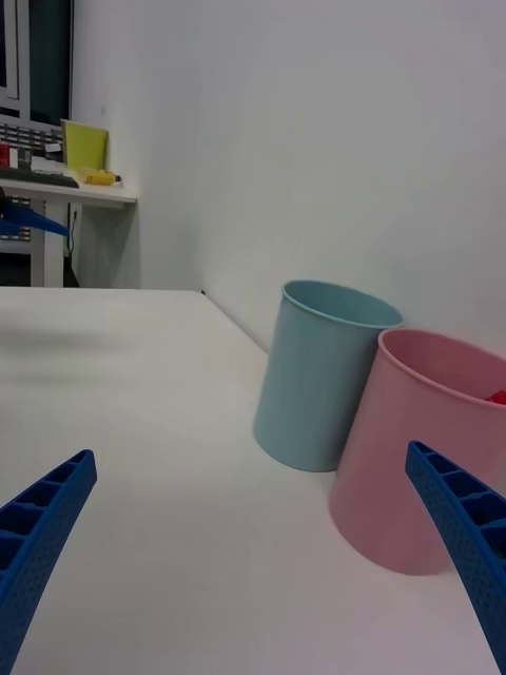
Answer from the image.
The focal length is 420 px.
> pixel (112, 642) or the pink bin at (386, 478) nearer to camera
pixel (112, 642)
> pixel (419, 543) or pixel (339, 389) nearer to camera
pixel (419, 543)
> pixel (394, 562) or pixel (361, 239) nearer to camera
pixel (394, 562)
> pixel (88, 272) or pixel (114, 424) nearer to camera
pixel (114, 424)
